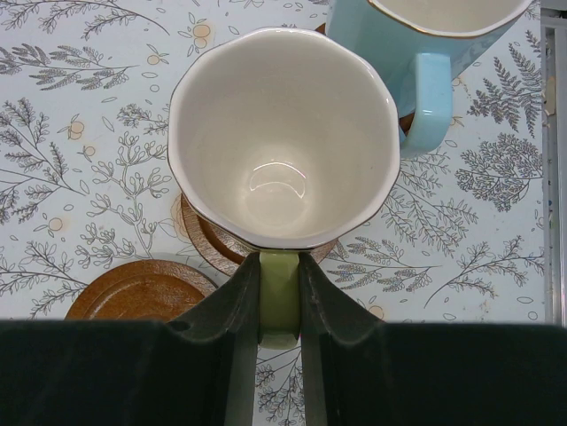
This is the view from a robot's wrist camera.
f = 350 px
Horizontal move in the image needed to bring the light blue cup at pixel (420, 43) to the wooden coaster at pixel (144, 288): left.
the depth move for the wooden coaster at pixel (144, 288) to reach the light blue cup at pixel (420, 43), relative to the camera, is closer
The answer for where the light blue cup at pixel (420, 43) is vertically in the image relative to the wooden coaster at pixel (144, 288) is up.
